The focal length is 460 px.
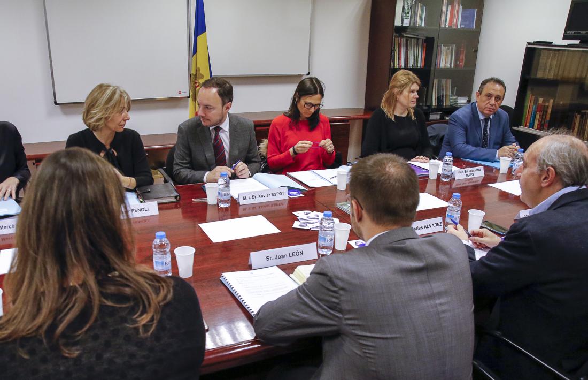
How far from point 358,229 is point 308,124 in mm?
2081

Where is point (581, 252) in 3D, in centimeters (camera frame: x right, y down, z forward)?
(90, 20, 145)

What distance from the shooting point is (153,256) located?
5.68 ft

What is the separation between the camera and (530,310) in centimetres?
158

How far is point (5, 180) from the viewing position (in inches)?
102

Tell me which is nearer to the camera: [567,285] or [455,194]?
[567,285]

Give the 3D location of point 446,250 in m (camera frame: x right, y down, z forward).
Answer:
(0.41, 0.17, 1.25)

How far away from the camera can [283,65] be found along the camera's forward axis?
189 inches

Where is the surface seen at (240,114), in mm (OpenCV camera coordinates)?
(-560, -789, 4801)

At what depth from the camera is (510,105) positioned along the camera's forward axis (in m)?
5.31

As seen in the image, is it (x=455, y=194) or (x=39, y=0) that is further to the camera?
(x=39, y=0)

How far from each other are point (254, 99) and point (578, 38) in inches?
122

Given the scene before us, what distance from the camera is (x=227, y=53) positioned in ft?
14.8

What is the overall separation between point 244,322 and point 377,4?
14.8 feet

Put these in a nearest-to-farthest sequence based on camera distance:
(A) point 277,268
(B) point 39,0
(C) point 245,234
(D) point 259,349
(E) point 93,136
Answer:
(D) point 259,349 → (A) point 277,268 → (C) point 245,234 → (E) point 93,136 → (B) point 39,0

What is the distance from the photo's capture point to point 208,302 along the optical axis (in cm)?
150

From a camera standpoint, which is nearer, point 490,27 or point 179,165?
point 179,165

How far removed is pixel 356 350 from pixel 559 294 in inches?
30.7

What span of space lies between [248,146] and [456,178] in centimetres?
141

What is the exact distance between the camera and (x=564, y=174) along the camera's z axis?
1.69 meters

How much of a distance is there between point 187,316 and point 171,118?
12.1 feet

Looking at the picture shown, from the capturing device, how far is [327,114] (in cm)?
502

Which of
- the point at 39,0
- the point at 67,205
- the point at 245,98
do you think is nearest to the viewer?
the point at 67,205
